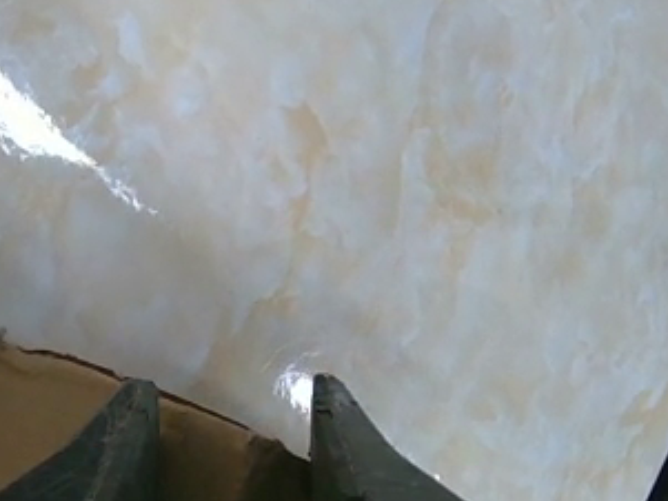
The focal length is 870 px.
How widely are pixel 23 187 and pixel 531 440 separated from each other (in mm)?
242

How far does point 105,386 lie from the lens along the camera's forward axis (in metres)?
0.19

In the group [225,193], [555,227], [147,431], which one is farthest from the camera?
[555,227]

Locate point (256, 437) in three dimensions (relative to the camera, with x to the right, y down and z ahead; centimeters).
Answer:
(-1.2, 3.0, 13.6)

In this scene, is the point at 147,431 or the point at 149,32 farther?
the point at 149,32

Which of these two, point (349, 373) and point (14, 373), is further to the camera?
point (349, 373)

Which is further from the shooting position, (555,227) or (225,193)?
(555,227)

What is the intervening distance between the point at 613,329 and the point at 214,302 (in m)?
0.22

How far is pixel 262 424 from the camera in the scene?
0.27 metres

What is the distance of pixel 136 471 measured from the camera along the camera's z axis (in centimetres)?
10.5

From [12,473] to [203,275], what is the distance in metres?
0.08

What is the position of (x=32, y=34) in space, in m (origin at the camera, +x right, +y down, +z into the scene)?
(-0.074, -0.053, 0.206)

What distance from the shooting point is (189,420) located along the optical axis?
14.1 cm

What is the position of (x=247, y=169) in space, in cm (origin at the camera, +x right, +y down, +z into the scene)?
(-2.6, -2.4, 25.5)

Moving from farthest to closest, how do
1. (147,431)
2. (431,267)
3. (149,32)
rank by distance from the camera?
(431,267)
(149,32)
(147,431)

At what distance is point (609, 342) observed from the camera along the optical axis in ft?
1.31

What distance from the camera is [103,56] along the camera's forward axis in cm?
22.0

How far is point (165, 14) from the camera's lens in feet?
0.76

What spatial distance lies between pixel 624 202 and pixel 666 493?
0.16 m

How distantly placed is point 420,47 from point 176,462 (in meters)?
0.20

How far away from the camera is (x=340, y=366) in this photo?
28.7 centimetres

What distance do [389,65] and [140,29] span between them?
0.309ft

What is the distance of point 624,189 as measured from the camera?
397 millimetres
